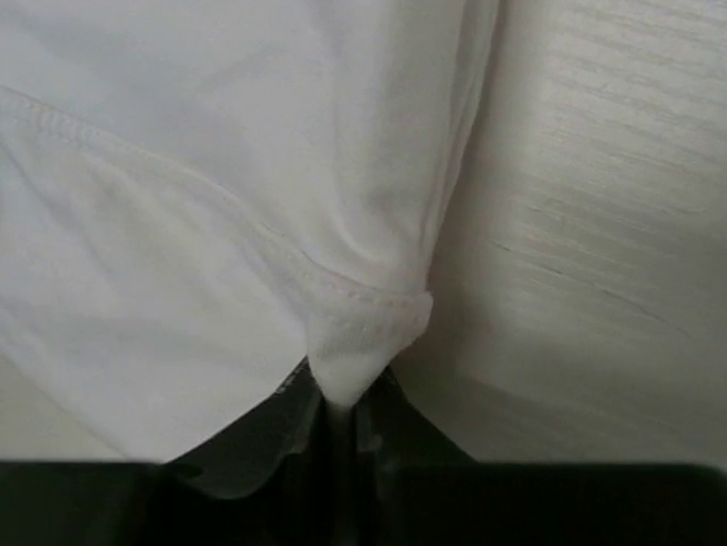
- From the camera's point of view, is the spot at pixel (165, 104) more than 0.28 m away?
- Nope.
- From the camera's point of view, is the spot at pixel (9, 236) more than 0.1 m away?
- Yep.
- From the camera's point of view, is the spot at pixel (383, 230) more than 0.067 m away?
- Yep.
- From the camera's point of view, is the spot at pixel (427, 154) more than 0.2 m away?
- Nope.
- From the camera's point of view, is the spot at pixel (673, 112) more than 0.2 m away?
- Nope.
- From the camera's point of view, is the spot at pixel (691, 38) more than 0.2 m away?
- Nope.
